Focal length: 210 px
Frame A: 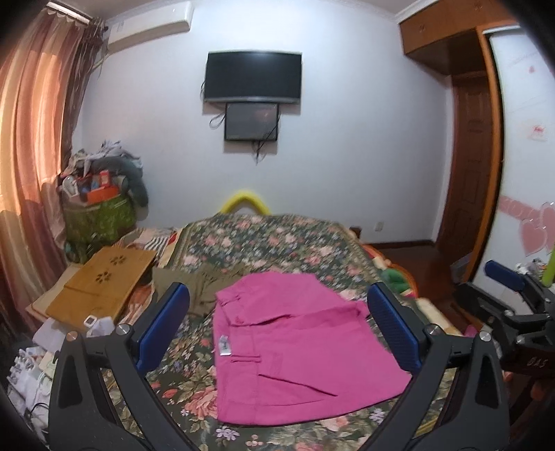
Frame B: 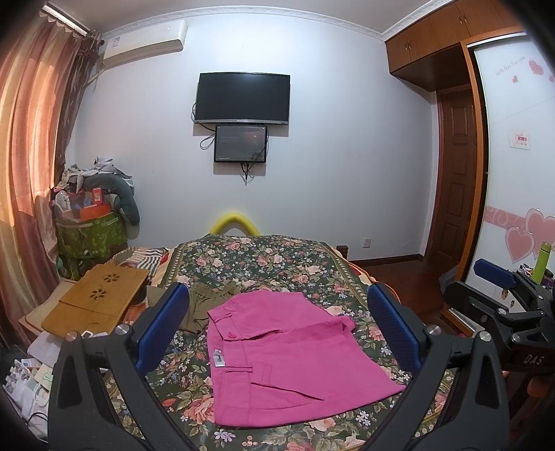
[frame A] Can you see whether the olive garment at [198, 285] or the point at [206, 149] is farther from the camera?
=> the point at [206, 149]
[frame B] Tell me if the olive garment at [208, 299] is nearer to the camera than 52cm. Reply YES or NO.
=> NO
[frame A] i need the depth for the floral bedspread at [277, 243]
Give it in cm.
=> about 88.9cm
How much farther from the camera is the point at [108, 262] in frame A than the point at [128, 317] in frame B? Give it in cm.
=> 12.2cm
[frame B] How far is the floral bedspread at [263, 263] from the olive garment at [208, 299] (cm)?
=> about 31.0cm
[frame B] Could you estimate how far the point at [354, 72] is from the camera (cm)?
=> about 153.1cm
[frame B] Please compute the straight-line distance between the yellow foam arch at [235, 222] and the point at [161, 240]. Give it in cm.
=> about 70.6cm
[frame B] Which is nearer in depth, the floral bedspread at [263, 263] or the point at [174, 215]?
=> the floral bedspread at [263, 263]
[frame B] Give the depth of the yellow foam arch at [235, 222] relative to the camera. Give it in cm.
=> about 172.9cm
